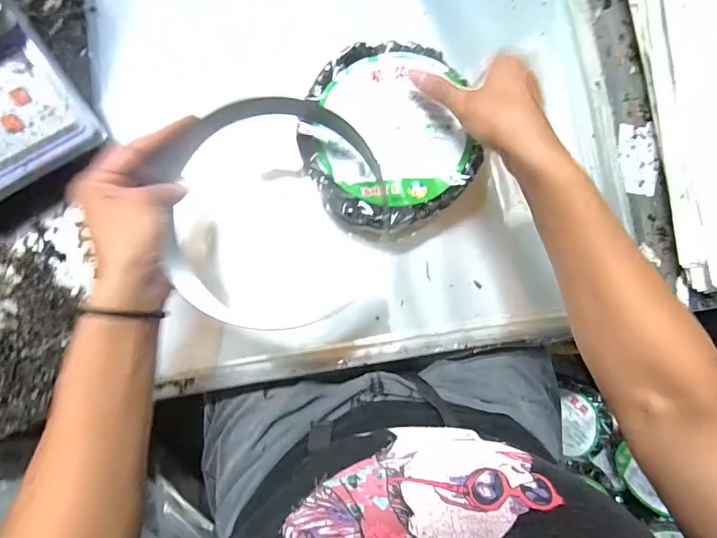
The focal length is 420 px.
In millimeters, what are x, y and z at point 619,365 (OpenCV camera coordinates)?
(201, 74, 320)

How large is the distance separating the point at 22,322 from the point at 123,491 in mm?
234

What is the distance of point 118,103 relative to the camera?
451 mm

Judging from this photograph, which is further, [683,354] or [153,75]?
[153,75]

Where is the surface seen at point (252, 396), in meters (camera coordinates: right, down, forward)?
(-0.116, 0.141, 0.470)

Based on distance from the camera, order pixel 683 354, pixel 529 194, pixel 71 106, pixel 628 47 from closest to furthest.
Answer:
pixel 683 354 < pixel 529 194 < pixel 71 106 < pixel 628 47

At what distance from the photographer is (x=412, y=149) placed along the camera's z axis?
40.2 centimetres

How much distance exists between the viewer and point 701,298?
0.472 m

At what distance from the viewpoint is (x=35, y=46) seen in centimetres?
38.6

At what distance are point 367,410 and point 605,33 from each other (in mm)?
523

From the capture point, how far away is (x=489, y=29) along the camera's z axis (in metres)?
0.504

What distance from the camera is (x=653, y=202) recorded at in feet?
1.590

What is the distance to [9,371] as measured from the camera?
417 millimetres

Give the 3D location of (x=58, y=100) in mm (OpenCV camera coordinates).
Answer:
(-274, -154, 395)

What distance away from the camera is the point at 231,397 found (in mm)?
478

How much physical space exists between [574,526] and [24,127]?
0.517 metres

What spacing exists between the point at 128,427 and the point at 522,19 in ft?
1.883

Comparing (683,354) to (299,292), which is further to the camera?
(299,292)

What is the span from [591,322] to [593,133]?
0.906 ft

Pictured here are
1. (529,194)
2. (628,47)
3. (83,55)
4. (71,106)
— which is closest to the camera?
(529,194)

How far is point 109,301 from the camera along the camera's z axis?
29.7 centimetres

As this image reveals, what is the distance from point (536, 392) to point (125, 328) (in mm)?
428
